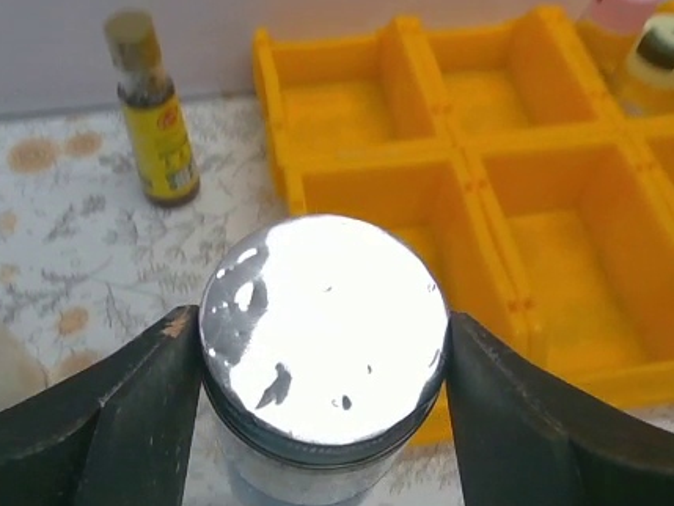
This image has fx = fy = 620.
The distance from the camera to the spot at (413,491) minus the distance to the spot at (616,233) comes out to -70 millimeters.
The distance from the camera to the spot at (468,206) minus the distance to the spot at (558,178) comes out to -59 millimeters.
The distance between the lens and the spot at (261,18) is 512 millimeters.
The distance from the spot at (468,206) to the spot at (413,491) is 176 millimeters.
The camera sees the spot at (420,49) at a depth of 469 millimeters.
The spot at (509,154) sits 417 millimeters from the camera.
